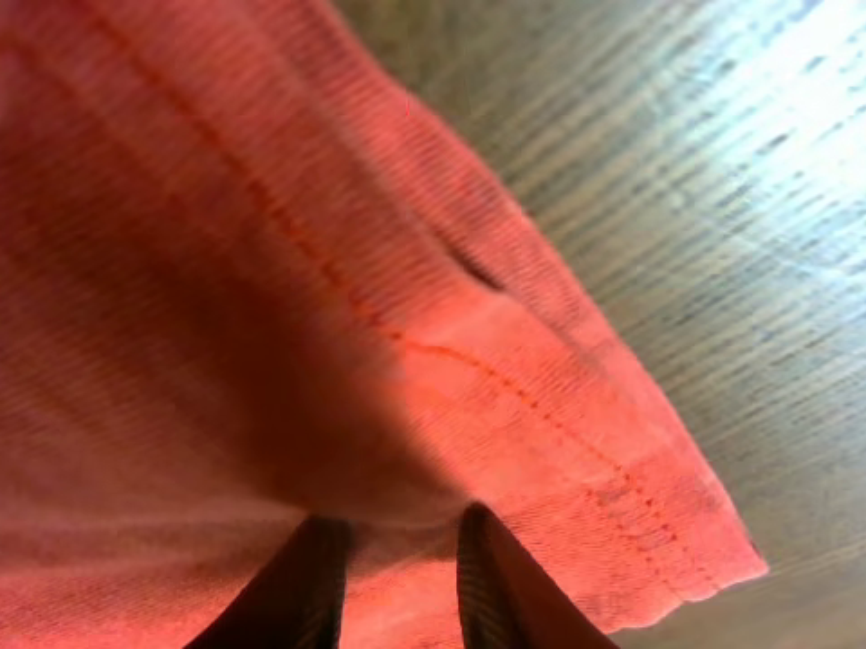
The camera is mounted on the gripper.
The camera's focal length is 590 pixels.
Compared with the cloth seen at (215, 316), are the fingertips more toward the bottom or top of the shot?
bottom
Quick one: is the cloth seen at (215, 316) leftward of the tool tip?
yes
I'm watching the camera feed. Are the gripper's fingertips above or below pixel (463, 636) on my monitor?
above
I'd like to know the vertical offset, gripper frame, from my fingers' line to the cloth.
4.4 cm up
